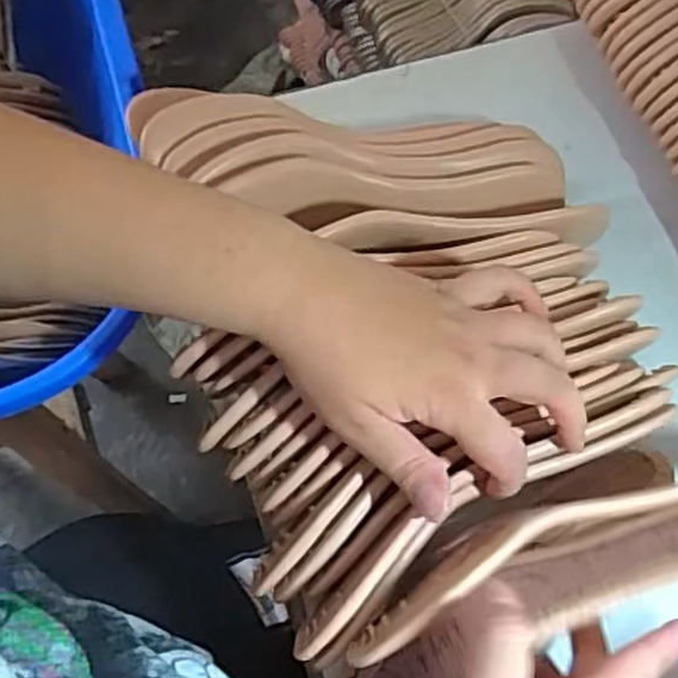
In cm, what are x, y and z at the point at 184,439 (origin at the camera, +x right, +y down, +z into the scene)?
(-23.5, 16.0, 129.4)

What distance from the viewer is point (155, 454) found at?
4.193 ft

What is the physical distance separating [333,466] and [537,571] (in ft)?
0.364

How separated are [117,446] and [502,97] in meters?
0.906

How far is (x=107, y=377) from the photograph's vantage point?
132.2 centimetres

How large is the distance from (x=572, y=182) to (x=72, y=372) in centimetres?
34.0

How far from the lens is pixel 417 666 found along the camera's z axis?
36.5 centimetres

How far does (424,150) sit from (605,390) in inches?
7.34

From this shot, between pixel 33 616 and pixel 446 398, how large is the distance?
0.181 metres

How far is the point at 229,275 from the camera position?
357 millimetres

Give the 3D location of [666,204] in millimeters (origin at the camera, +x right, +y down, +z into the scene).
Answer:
(213, -86, 514)

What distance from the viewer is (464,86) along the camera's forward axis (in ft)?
1.861

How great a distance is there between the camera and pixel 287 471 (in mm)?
394

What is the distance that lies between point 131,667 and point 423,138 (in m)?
0.341

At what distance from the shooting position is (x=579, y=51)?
1.845 ft

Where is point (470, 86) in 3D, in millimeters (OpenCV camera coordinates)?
(93, -172, 568)

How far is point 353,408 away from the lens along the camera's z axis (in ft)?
1.163

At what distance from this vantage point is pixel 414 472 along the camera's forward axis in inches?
13.74
